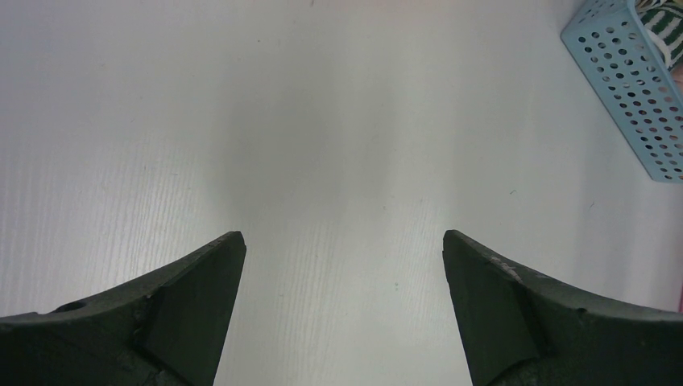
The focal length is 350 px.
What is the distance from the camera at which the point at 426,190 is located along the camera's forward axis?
1.187 feet

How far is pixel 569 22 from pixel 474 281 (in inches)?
17.57

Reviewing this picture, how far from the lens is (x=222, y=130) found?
289 mm

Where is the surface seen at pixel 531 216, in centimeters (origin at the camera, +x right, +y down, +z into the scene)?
(22.1, 2.7, 41.5)

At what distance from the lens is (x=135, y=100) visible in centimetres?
26.6

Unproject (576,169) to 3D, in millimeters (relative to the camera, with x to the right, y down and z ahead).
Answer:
(290, -32, 436)

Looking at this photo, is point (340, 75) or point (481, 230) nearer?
point (340, 75)

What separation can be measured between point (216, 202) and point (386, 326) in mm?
208

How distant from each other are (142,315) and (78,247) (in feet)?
0.79

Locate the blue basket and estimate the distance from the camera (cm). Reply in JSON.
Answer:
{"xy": [636, 96], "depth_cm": 40.3}

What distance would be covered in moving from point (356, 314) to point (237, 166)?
181 millimetres

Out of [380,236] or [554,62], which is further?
[554,62]

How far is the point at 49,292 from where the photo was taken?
0.25 meters

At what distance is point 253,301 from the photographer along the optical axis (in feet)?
1.00

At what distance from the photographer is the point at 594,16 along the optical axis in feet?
1.23

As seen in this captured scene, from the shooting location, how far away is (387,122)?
34.2 cm

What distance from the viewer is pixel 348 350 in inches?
13.46

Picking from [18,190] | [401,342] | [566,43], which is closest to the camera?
[18,190]
